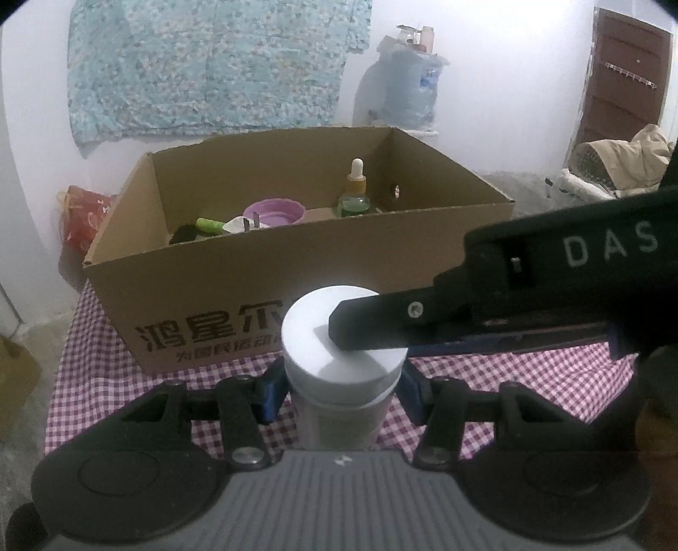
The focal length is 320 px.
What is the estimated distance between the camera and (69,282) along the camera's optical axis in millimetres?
811

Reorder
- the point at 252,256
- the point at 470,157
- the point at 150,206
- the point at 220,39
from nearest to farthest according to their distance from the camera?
the point at 252,256 < the point at 150,206 < the point at 220,39 < the point at 470,157

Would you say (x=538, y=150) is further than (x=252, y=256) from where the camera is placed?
Yes

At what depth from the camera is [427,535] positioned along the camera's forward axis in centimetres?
3.9

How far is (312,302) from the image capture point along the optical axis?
4.70 inches

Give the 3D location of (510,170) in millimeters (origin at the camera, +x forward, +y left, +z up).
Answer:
(2046, -1266, 914)

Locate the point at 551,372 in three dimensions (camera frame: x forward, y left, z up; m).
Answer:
(0.242, -0.193, -0.075)

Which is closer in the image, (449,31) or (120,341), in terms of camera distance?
(120,341)

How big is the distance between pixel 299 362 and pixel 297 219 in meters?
0.29

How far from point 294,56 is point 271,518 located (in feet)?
5.06

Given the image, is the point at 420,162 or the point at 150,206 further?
the point at 420,162

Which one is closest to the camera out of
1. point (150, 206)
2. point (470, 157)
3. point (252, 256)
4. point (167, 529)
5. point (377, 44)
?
point (167, 529)

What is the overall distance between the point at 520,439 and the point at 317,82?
1556 millimetres

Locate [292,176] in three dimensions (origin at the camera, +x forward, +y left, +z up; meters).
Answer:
(0.372, 0.061, 0.141)

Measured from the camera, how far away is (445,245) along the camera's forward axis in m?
0.23

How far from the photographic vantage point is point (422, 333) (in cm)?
8.0

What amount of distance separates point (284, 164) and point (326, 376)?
325mm

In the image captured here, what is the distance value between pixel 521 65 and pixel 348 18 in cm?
124.7

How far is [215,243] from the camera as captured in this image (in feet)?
0.54

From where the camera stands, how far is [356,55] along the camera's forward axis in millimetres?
1217

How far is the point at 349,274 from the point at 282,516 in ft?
0.59

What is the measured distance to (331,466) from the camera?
0.192ft

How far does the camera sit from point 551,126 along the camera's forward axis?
6.217ft
